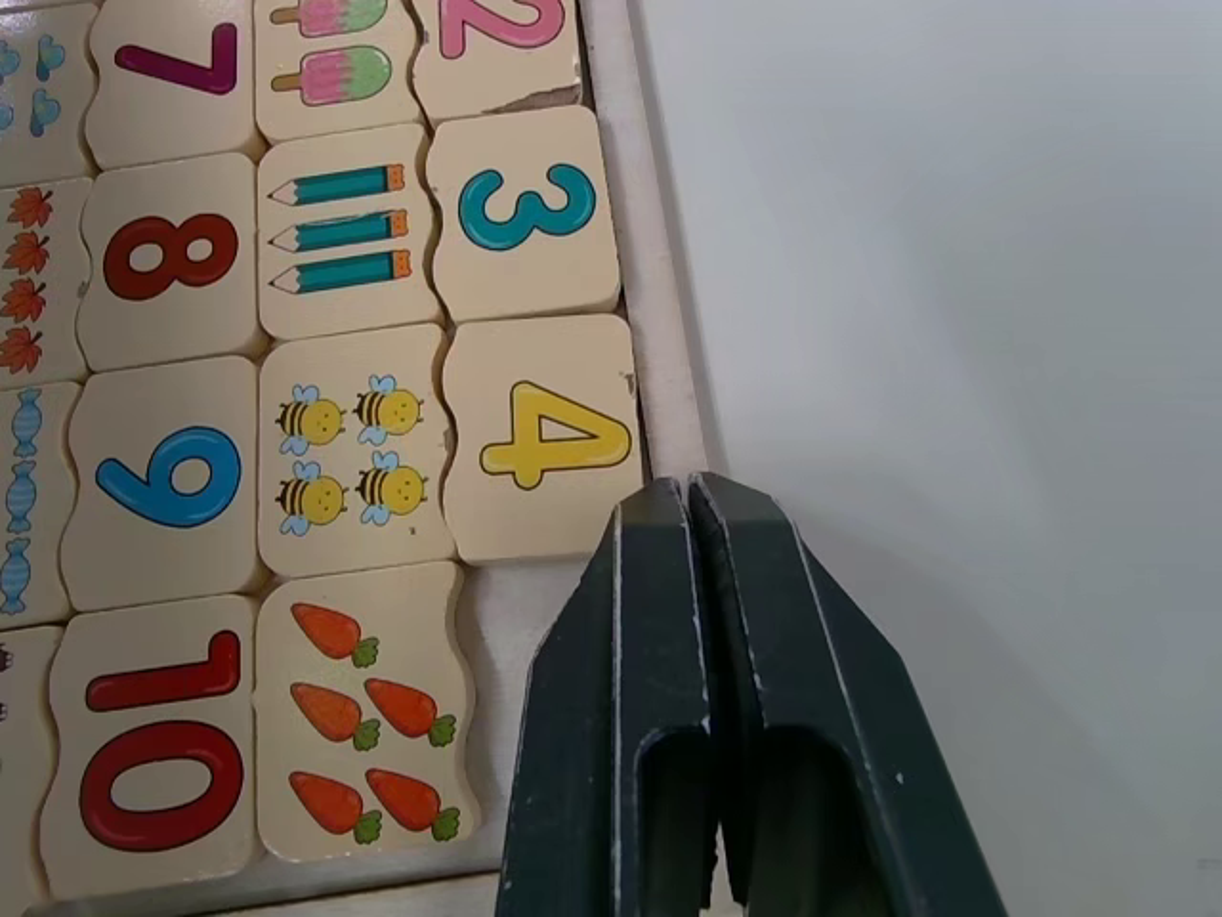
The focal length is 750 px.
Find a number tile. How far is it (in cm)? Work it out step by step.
Pixel: (541, 390)
Opposite edges: (531, 319), (548, 557)
Size in the image = √((548 - 531)² + (557 - 319)²) = 239 px
Real size ≈ 3.6 cm
Depth = focal length × real size / size in the image = 750 × 3.6 / 239 = 11.3 cm
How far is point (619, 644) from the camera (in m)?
0.066
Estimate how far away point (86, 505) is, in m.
0.109
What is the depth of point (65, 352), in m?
0.116
